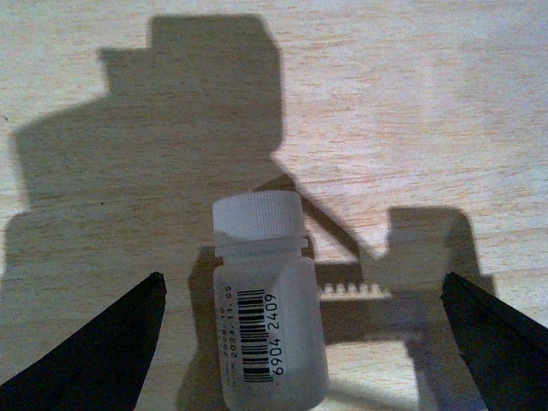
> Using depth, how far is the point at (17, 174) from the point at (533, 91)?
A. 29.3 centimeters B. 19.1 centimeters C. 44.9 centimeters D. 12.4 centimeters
B. 19.1 centimeters
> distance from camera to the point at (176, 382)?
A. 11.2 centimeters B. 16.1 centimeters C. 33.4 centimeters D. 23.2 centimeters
A. 11.2 centimeters
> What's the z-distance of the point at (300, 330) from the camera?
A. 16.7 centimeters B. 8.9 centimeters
B. 8.9 centimeters
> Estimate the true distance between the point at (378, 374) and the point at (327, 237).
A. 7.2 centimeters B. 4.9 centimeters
B. 4.9 centimeters
